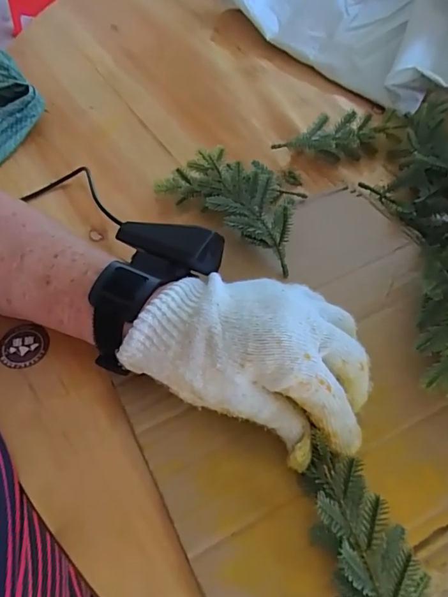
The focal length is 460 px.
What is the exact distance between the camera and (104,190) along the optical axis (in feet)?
1.308

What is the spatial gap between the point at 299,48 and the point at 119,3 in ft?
0.860

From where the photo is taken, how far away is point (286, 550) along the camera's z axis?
0.805 ft

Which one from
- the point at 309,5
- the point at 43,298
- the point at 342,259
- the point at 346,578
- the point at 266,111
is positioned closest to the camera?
the point at 346,578

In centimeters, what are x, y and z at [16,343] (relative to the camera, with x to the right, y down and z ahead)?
(-14.4, 3.1, 31.7)

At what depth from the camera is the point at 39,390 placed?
302 millimetres

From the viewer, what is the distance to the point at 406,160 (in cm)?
40.8

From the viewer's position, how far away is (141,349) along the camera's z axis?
9.79 inches

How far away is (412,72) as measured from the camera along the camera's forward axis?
42.8cm

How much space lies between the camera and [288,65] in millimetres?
525

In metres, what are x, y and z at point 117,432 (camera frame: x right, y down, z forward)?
(-0.067, 0.083, 0.284)

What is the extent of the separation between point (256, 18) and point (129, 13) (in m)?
0.166

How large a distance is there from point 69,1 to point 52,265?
0.501m

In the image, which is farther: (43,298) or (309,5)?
(309,5)

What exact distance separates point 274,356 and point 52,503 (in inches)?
6.21

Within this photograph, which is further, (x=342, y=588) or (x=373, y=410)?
(x=373, y=410)

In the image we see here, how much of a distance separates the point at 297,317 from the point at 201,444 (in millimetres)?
99

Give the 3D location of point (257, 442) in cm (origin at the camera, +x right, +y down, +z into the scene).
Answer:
(2.0, 8.7, 27.4)

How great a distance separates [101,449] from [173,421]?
47mm

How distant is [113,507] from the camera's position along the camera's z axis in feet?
0.854

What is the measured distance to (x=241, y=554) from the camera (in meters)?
0.245

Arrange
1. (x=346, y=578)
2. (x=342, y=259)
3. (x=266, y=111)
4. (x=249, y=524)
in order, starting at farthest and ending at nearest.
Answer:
(x=266, y=111) > (x=342, y=259) > (x=249, y=524) > (x=346, y=578)

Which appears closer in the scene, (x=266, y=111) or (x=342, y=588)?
(x=342, y=588)
